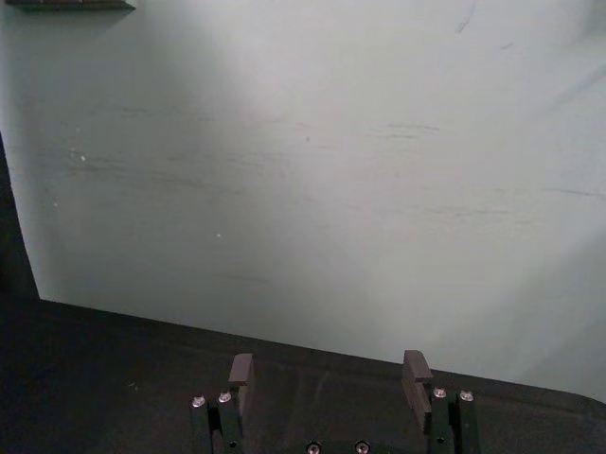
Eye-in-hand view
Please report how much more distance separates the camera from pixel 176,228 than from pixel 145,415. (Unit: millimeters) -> 452 mm
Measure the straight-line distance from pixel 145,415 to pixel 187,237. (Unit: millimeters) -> 487 mm
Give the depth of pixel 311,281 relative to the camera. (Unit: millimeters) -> 758 mm
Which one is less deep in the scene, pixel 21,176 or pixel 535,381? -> Pixel 535,381
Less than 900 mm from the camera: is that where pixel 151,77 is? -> Yes
